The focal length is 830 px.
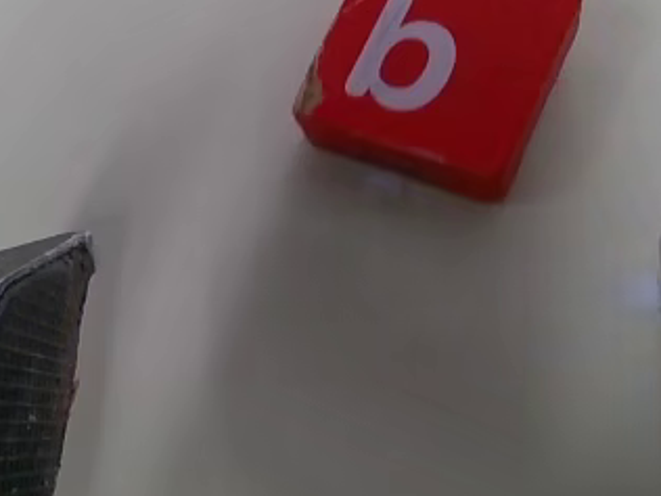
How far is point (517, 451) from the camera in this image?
0.100 m

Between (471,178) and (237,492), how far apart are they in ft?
0.155

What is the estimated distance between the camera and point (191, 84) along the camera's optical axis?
4.76 inches

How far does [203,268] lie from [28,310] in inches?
1.37

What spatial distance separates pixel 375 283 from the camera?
108mm

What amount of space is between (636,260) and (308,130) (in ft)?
0.145

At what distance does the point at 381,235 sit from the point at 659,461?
42 millimetres

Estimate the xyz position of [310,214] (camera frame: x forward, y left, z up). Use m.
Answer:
(0.112, 0.003, 0.005)

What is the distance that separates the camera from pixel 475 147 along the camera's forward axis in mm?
101

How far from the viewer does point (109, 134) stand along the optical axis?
0.394ft

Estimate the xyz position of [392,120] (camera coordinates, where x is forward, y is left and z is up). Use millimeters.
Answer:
(103, -7, 16)

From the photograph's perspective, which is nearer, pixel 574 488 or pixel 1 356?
pixel 1 356

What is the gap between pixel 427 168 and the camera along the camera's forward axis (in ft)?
0.345

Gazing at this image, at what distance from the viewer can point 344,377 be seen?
10.4cm

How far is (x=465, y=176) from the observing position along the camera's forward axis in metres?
0.102

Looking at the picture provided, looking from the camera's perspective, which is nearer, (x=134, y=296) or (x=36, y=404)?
(x=36, y=404)

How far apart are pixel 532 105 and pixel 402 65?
17mm

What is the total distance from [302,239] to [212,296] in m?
0.014

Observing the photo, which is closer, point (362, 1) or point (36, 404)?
point (36, 404)

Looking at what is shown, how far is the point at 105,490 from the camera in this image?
0.102m

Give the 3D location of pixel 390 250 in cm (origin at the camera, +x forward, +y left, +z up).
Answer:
(10.9, -0.8, 0.0)
